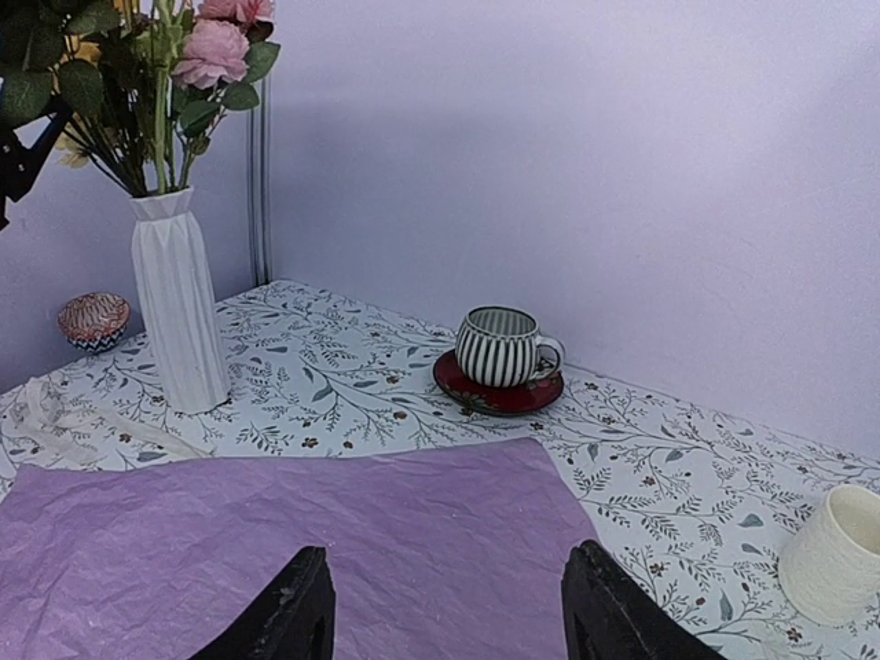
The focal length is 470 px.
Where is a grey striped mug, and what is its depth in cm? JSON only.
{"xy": [499, 343], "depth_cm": 51.1}
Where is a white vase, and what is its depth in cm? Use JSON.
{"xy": [175, 289], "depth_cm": 40.5}
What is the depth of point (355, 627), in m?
0.27
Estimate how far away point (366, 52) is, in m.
0.62
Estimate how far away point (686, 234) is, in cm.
49.3
